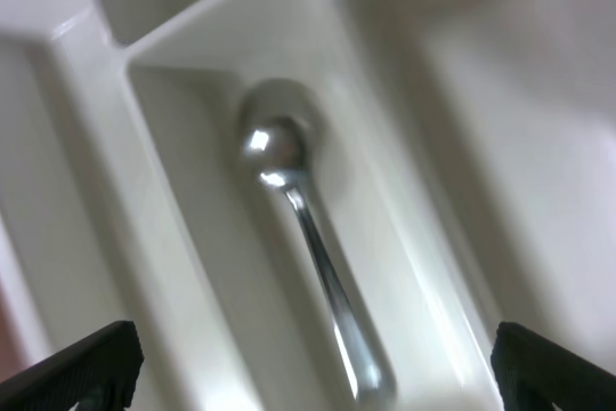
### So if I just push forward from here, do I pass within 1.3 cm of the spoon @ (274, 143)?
no

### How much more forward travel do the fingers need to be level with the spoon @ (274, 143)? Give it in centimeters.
12.0 cm

